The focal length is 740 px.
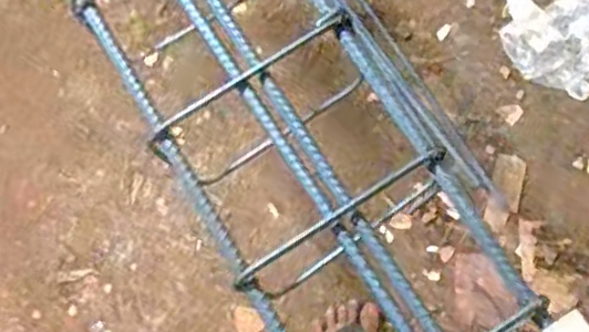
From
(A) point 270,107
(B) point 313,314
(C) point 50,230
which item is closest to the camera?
(A) point 270,107

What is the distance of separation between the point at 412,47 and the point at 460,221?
0.369 meters

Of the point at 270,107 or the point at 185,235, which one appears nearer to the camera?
the point at 270,107

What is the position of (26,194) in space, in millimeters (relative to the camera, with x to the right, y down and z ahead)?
(-509, 56, 1514)

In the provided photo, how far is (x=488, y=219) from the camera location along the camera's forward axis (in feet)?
4.474

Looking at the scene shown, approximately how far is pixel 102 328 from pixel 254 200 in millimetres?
356

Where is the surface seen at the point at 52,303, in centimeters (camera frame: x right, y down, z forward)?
(-43.7, 25.4, 143.0)

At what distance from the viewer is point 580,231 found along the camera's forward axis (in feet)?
4.364

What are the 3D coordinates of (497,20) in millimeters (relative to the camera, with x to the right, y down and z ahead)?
(418, -301, 1485)

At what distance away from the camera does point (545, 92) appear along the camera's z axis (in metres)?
1.438

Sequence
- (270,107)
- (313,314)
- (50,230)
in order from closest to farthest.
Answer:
(270,107)
(313,314)
(50,230)

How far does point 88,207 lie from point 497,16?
89.5 centimetres

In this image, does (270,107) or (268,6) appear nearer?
(270,107)

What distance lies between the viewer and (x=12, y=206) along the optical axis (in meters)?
1.517

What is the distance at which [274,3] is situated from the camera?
1504 millimetres

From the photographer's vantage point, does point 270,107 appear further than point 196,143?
No

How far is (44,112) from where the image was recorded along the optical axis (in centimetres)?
155.0

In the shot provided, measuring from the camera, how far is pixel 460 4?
1.502m

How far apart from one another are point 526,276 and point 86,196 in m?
0.854

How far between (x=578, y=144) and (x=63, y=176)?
101.1 cm

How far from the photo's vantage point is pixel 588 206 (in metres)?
1.340

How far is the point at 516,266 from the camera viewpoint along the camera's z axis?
1.354 meters

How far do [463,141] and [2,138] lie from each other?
2.943 feet
